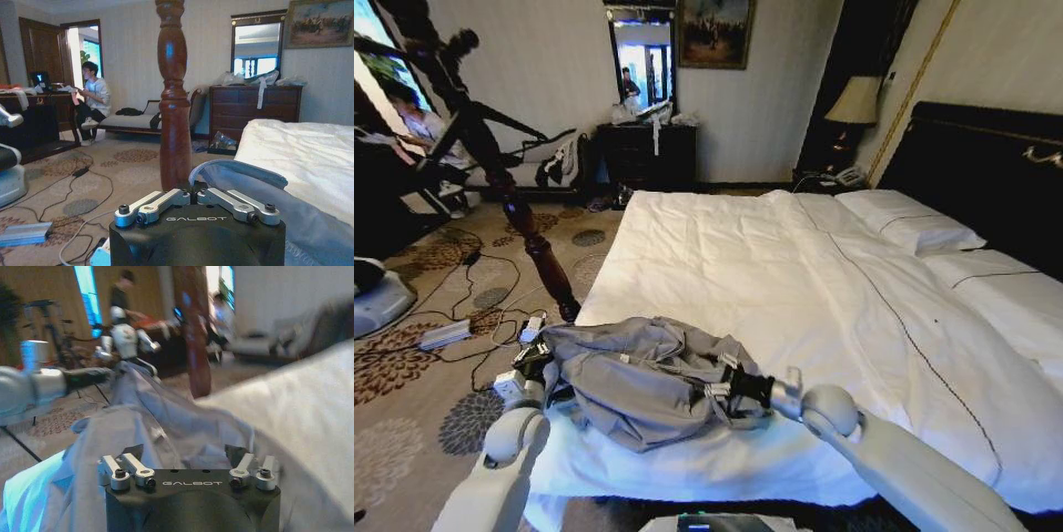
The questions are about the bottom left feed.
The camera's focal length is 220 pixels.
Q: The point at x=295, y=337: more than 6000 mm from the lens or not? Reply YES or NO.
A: NO
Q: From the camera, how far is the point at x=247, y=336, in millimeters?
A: About 4087 mm from the camera.
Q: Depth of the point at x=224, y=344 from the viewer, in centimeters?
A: 382.5 cm from the camera.
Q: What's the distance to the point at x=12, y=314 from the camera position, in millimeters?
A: Around 3590 mm.
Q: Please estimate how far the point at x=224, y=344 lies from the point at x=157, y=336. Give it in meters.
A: About 1.283 m.
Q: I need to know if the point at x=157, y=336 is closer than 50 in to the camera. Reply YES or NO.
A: NO
